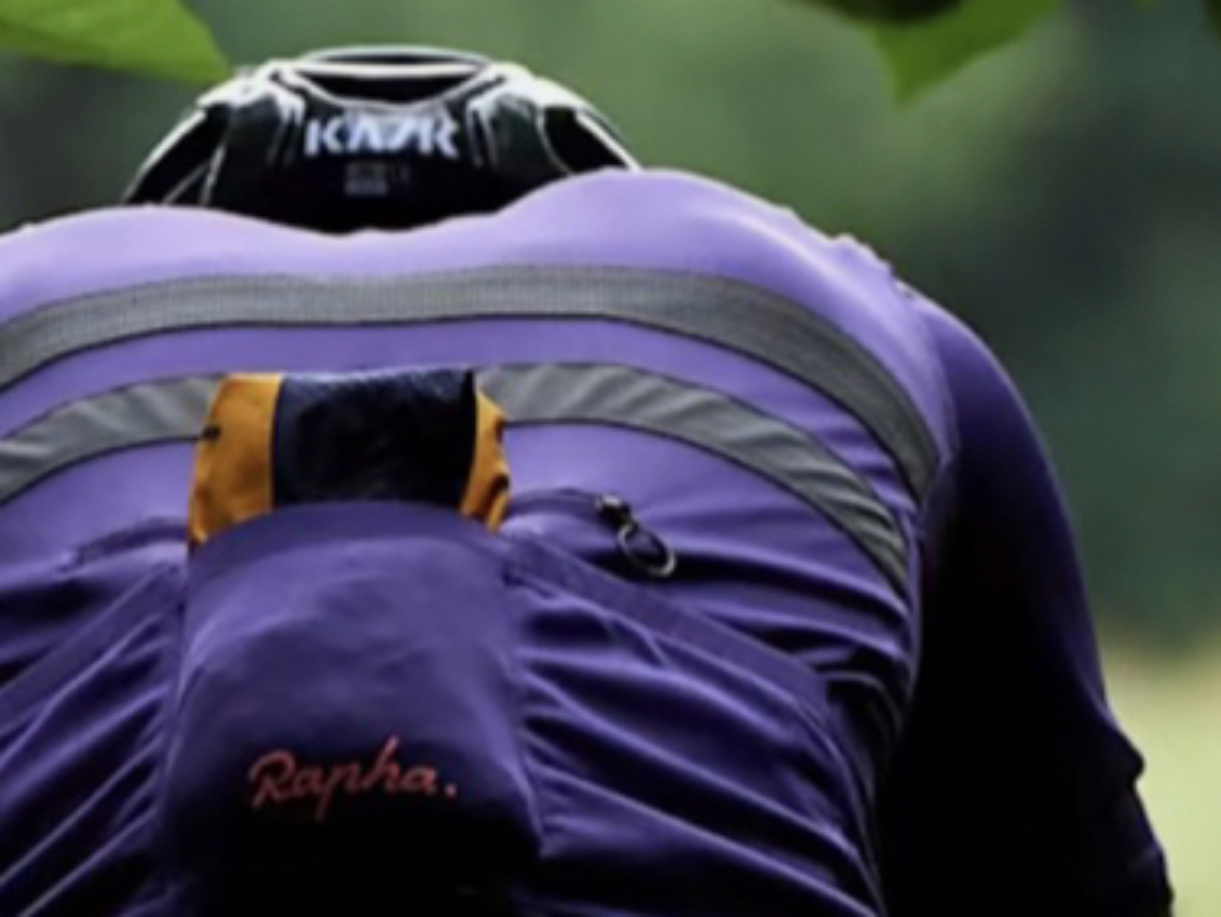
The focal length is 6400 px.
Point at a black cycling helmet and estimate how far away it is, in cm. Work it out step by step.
Position in the image: (377, 137)
Edges: (144, 163), (616, 134)
Apparent size = sqrt((616 - 144)**2 + (163 - 134)**2) = 473 px
Actual size ~ 19.2 cm
Distance = focal length * actual size / apparent size = 6400 * 19.2 / 473 = 259.8 cm
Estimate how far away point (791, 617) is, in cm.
236.2
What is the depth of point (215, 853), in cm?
225.4
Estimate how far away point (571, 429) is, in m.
2.380
